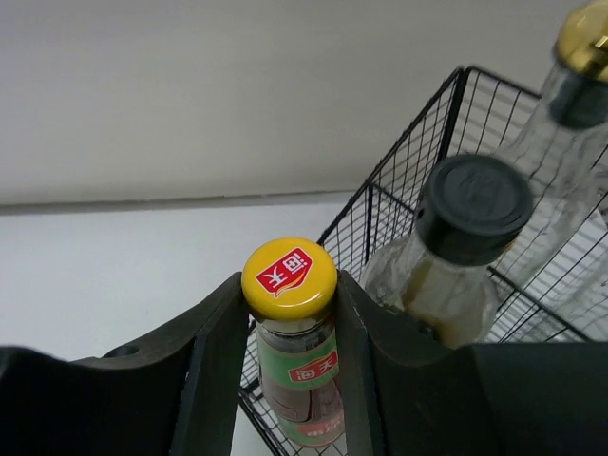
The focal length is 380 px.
- I need to know: is the surface at <343, 180> over 700 mm from the camera?
- No.
- Could you work out the distance between the green-and-red-labelled bottle at pixel <290, 274> and the surface at <15, 164>? Not visible? Then just say 'can't see it'.
- 525 mm.
- Distance between the surface at <12, 131> and the black-capped bottle at pixel <472, 203> please
Not visible? Then just say 'can't see it'.
- 526 mm.
